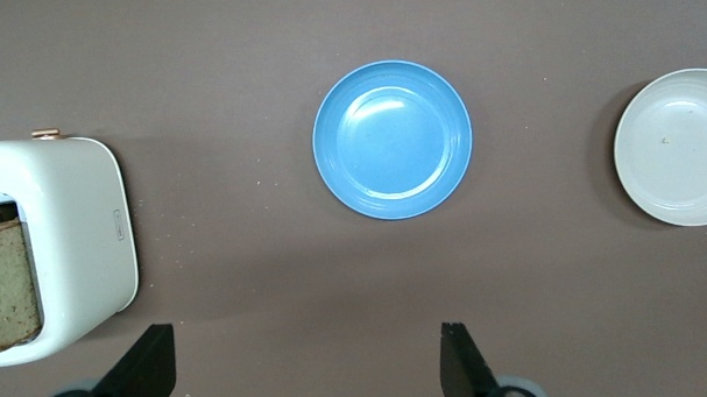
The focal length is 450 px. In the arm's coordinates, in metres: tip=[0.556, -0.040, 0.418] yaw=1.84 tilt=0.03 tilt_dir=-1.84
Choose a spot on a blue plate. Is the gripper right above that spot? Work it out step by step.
Blue plate: at (393, 140)
Where the gripper would land: (339, 187)
Offset right in the image ≈ 0.070 m
Offset up in the image ≈ 0.058 m
Image right, in the arm's axes = (cos(yaw), sin(yaw)) = (cos(1.84), sin(1.84)) = (-0.266, 0.964)
Image up, in the arm's axes = (-sin(yaw), cos(yaw)) = (-0.964, -0.266)
Move = offset right × image right + offset up × image up = 0.070 × (-0.266, 0.964) + 0.058 × (-0.964, -0.266) = (-0.075, 0.052) m
Target = tip + move = (0.556, -0.040) + (-0.075, 0.052) = (0.481, 0.012) m
Distance to move = √((-0.075)² + 0.052²) = 0.091 m
Lined up (within 0.02 m)? 0.091 ≥ 0.02, so no
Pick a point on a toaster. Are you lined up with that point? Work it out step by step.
Toaster: at (73, 226)
Where the gripper would land: (339, 187)
Offset right in the image ≈ -0.276 m
Offset up in the image ≈ -0.021 m
Image right, in the arm's axes = (cos(yaw), sin(yaw)) = (cos(1.84), sin(1.84)) = (-0.266, 0.964)
Image up, in the arm's axes = (-sin(yaw), cos(yaw)) = (-0.964, -0.266)
Move = offset right × image right + offset up × image up = -0.276 × (-0.266, 0.964) + (-0.021) × (-0.964, -0.266) = (0.094, -0.260) m
Target = tip + move = (0.556, -0.040) + (0.094, -0.260) = (0.650, -0.300) m
Distance to move = √(0.094² + (-0.260)²) = 0.276 m
Lined up (within 0.02 m)? 0.276 ≥ 0.02, so no
